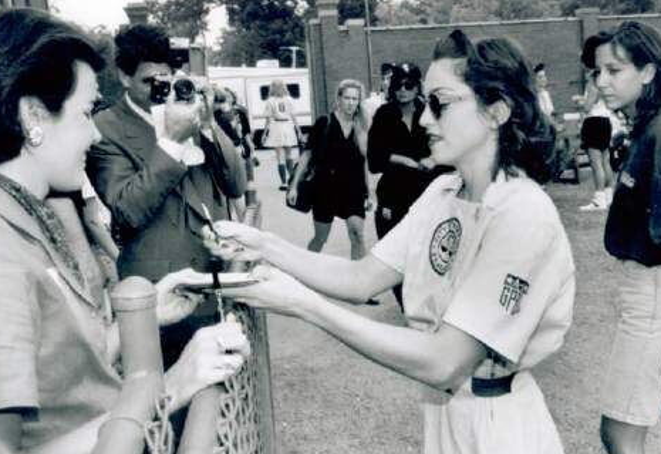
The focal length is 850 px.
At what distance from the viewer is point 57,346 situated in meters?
1.55

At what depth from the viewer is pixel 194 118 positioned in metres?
3.41

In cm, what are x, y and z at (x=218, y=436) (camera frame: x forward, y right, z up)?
(139, -18, -34)

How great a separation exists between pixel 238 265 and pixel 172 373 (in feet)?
3.42

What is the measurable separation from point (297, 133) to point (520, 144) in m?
15.0

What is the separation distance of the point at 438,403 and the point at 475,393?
0.50 ft

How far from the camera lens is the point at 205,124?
4009 mm

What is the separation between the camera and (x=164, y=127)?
3516 millimetres

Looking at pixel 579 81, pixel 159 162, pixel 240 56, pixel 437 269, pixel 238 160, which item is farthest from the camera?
pixel 240 56

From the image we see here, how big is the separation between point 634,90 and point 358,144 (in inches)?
170

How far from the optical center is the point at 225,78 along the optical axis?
31.0 m

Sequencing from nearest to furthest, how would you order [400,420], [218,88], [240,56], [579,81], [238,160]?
[238,160]
[400,420]
[218,88]
[579,81]
[240,56]

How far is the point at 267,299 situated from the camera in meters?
2.15

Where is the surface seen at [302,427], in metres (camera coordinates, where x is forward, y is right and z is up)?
(5.09, -0.17, -1.21)

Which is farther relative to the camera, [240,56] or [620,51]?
[240,56]

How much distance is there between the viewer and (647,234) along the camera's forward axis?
335 cm

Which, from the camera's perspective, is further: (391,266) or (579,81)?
(579,81)

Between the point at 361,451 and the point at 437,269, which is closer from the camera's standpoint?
the point at 437,269

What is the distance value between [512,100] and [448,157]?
25cm

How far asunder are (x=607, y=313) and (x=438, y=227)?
5060mm

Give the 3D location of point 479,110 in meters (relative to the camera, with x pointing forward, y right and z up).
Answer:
(2.43, 0.43, 0.33)

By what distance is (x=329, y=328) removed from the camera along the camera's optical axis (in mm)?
2196

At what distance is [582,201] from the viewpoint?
12732mm
